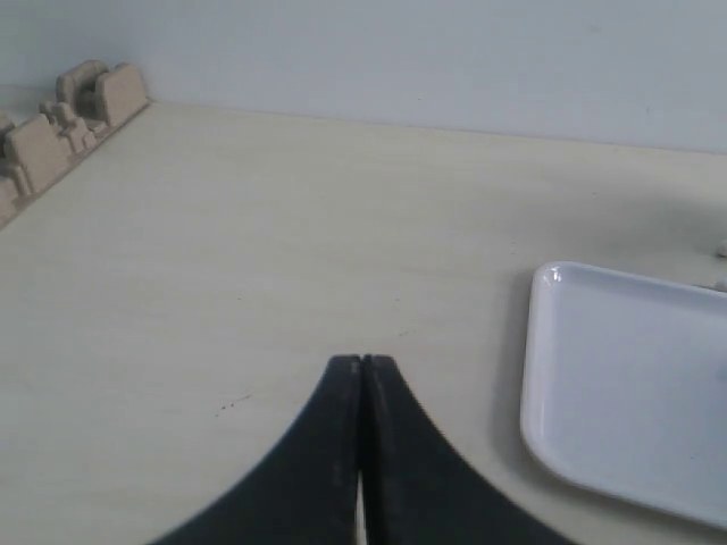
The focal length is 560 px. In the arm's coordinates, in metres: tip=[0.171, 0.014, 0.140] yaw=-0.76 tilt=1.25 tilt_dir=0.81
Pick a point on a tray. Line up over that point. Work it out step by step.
Tray: at (625, 387)
Where the gripper would land: below the image
Offset right in the image: about 0.167 m
Offset up in the image: about 0.146 m
Image right, in the arm's axes = (cos(yaw), sin(yaw)) = (cos(-0.76), sin(-0.76)) = (0.725, -0.689)
Image up, in the arm's axes = (-sin(yaw), cos(yaw)) = (0.689, 0.725)
Move = offset right * image right + offset up * image up = 0.167 * (0.725, -0.689) + 0.146 * (0.689, 0.725) = (0.222, -0.009) m
Goal = tip + move = (0.171, 0.014) + (0.222, -0.009) = (0.393, 0.005) m
Distance to move = sqrt(0.222^2 + (-0.009)^2) = 0.222 m
Lined up already (within 0.02 m)? 0.222 >= 0.02, so no
